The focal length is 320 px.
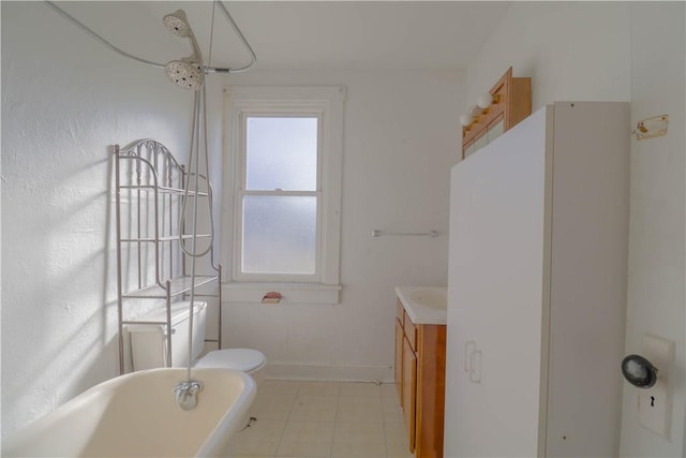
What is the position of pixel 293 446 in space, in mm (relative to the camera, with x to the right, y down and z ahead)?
(-276, 1204, 1751)

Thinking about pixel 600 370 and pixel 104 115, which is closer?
pixel 600 370

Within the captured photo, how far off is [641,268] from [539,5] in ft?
4.34

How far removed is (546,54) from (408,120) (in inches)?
43.9

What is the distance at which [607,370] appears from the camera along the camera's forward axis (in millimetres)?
706

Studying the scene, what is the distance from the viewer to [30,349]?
1144 mm

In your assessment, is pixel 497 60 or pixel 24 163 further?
pixel 497 60

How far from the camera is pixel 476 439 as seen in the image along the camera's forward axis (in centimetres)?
100

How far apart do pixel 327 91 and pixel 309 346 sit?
198 cm

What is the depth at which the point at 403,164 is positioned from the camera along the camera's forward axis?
2416 millimetres

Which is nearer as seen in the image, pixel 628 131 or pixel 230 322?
pixel 628 131

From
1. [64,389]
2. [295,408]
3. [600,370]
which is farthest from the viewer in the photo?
[295,408]

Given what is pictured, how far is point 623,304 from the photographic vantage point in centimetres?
71

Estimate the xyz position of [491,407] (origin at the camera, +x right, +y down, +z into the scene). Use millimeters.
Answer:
(431, 516, 918)

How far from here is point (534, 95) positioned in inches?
57.1

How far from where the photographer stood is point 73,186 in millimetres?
1298

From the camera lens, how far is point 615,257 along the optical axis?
0.71 m

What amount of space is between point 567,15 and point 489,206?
2.95 ft

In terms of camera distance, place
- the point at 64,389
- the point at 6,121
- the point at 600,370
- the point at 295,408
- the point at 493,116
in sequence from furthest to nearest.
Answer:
the point at 295,408, the point at 493,116, the point at 64,389, the point at 6,121, the point at 600,370

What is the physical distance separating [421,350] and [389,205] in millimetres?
1198

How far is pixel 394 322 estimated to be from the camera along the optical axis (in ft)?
8.00

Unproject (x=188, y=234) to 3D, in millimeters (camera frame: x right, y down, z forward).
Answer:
(-1058, 37, 2162)

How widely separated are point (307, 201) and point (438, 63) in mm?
1403
